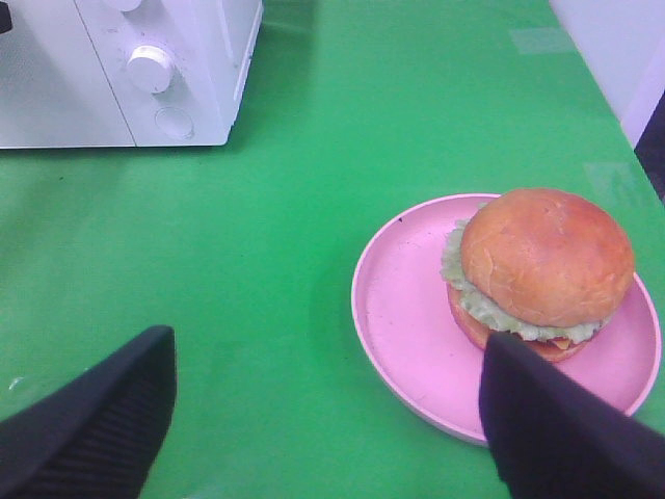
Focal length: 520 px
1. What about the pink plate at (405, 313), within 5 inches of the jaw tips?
No
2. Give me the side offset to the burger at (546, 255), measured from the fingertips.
Right by 4.9 inches
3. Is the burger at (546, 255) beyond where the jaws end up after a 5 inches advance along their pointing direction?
Yes
